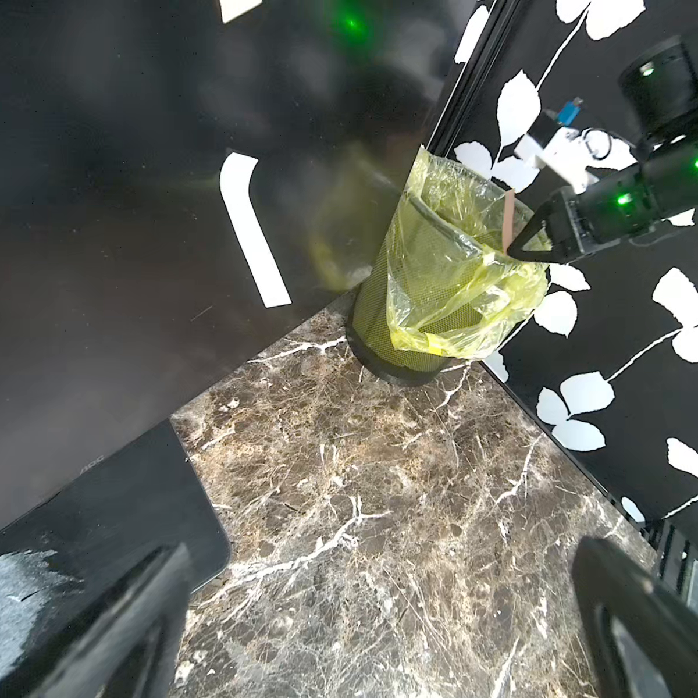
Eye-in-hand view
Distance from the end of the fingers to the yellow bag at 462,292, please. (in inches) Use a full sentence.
Right now, the yellow bag at 462,292 is 15.8 in from the gripper tips.
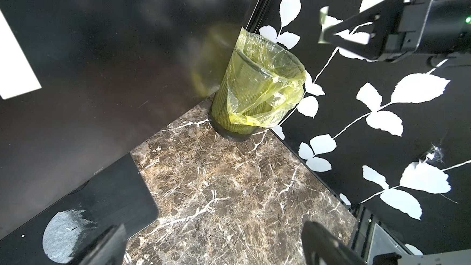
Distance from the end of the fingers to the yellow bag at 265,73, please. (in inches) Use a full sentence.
Right now, the yellow bag at 265,73 is 15.6 in from the gripper tips.
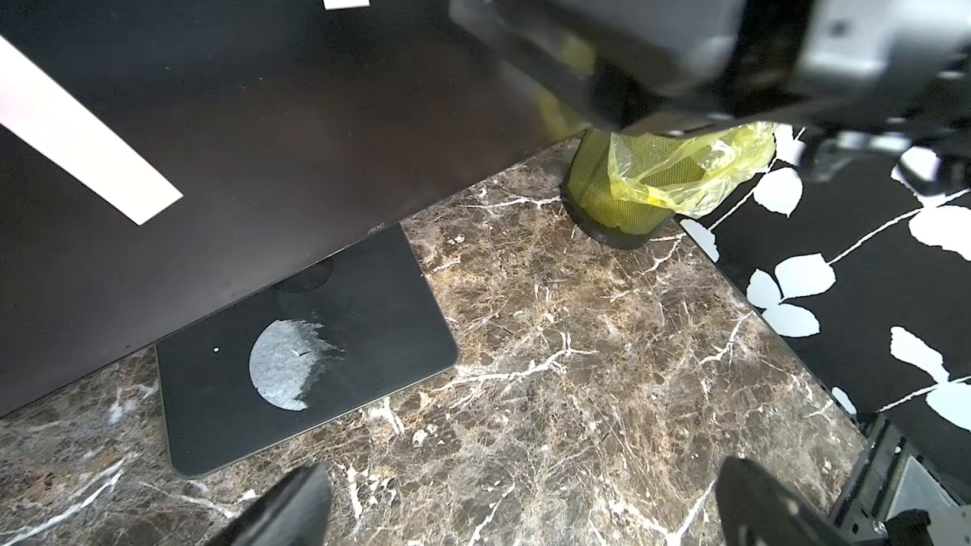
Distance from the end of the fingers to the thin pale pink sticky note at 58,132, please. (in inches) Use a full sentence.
Right now, the thin pale pink sticky note at 58,132 is 7.1 in from the gripper tips.
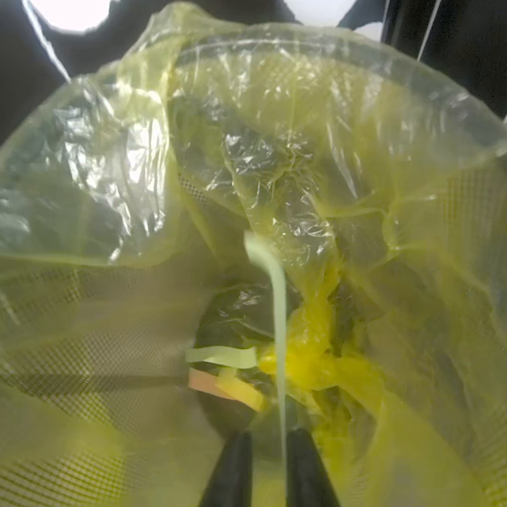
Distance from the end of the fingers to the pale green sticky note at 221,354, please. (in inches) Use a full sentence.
Right now, the pale green sticky note at 221,354 is 9.7 in from the gripper tips.
